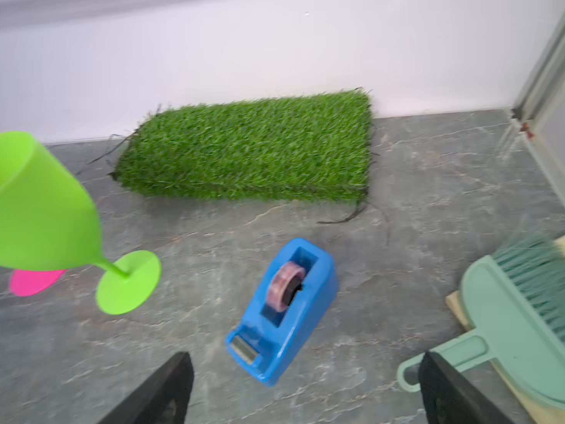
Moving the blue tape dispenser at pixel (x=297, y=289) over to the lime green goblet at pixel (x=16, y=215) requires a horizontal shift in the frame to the left.
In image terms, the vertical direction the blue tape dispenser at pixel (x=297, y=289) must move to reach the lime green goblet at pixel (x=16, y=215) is up.
